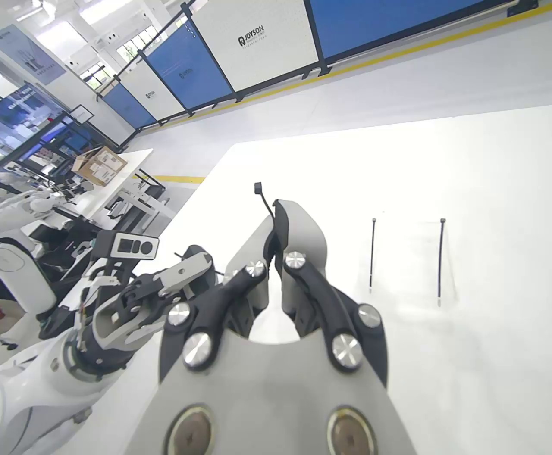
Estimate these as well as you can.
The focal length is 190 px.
Q: Identify whichever of the point at x=319, y=62 and the point at x=130, y=112 lies farther from the camera.
A: The point at x=130, y=112
Q: Looking at this photo, is the point at x=103, y=31 farther from the camera than the point at x=299, y=239? Reply YES or NO.
A: YES
Q: Give the depth of the point at x=160, y=166 relative to the camera.
A: 265 cm
Q: Give me the range from the camera to the point at x=215, y=345.
A: 6 cm
Q: In this picture, how far from the camera is the point at x=136, y=110?
A: 347 cm
